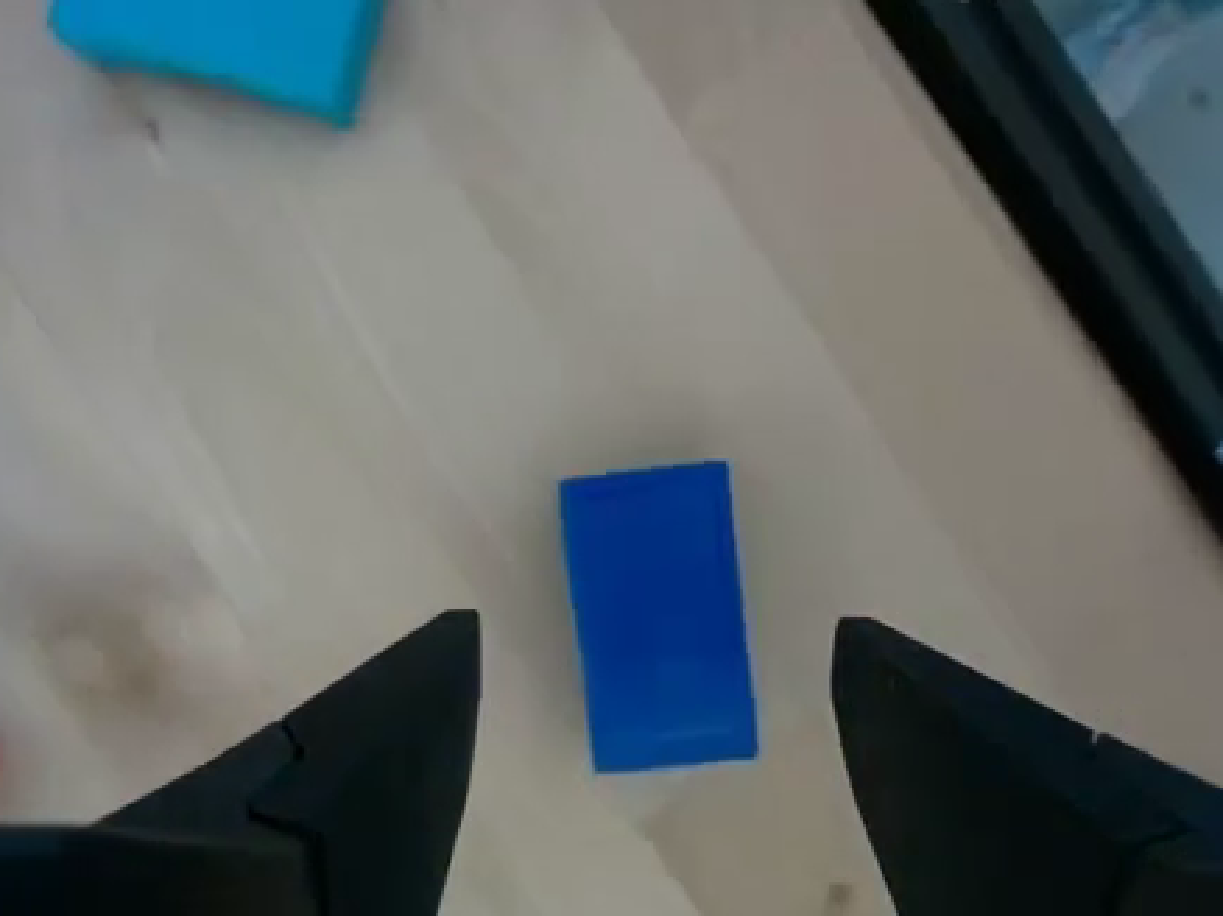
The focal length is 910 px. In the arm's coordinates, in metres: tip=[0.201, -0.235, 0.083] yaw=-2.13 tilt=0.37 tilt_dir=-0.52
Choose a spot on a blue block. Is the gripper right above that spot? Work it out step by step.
Blue block: at (657, 612)
Going straight down, the gripper lands at: (627, 595)
Gap right in the image ≈ 0.006 m
Gap up in the image ≈ -0.003 m
Image right, in the arm's axes = (cos(yaw), sin(yaw)) = (cos(-2.13), sin(-2.13)) = (-0.531, -0.848)
Image up, in the arm's axes = (-sin(yaw), cos(yaw)) = (0.848, -0.531)
Move = gap right · image right + gap up · image up = 0.006 · (-0.531, -0.848) + (-0.003) · (0.848, -0.531) = (-0.006, -0.003) m
Target = tip + move = (0.201, -0.235) + (-0.006, -0.003) = (0.195, -0.238) m
Distance to move = √((-0.006)² + (-0.003)²) = 0.007 m
Lined up (within 0.02 m)? 0.007 < 0.02, so yes
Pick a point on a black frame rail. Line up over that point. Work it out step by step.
Black frame rail: at (1121, 291)
Going straight down, the gripper lands at: (627, 595)
Gap right in the image ≈ 0.106 m
Gap up in the image ≈ 0.064 m
Image right, in the arm's axes = (cos(yaw), sin(yaw)) = (cos(-2.13), sin(-2.13)) = (-0.531, -0.848)
Image up, in the arm's axes = (-sin(yaw), cos(yaw)) = (0.848, -0.531)
Move = gap right · image right + gap up · image up = 0.106 · (-0.531, -0.848) + 0.064 · (0.848, -0.531) = (-0.002, -0.124) m
Target = tip + move = (0.201, -0.235) + (-0.002, -0.124) = (0.199, -0.359) m
Distance to move = √((-0.002)² + (-0.124)²) = 0.124 m
Lined up before moving (within 0.02 m)? 0.124 ≥ 0.02, so no
